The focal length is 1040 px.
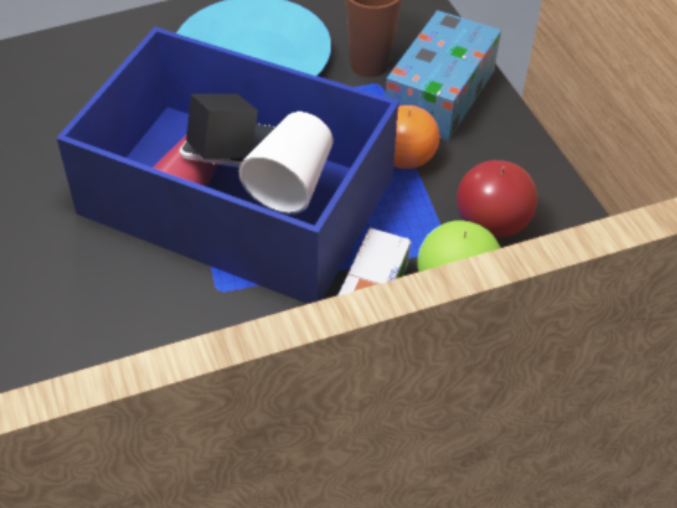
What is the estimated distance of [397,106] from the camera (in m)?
1.096

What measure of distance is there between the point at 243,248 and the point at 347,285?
112mm

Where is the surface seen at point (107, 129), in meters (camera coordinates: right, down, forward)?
(-0.257, -0.139, 1.137)

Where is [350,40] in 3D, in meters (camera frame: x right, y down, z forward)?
(0.014, -0.261, 1.269)

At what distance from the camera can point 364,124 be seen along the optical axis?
3.719ft

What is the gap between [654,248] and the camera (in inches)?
20.15

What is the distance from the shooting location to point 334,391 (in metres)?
0.504

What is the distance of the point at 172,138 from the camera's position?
122.2 cm

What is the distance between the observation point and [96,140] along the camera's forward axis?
1.120 m

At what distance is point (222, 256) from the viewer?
42.53 inches

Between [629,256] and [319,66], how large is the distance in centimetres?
82.1

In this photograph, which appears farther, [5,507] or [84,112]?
[84,112]

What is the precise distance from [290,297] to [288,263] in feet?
0.184

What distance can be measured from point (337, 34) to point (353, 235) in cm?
36.0

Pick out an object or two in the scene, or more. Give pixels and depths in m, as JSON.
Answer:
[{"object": "block", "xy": [221, 125], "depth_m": 1.044}, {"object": "box", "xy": [445, 69], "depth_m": 1.212}, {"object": "cup", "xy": [294, 151], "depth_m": 1.006}]

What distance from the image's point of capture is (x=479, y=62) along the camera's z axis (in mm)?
1222
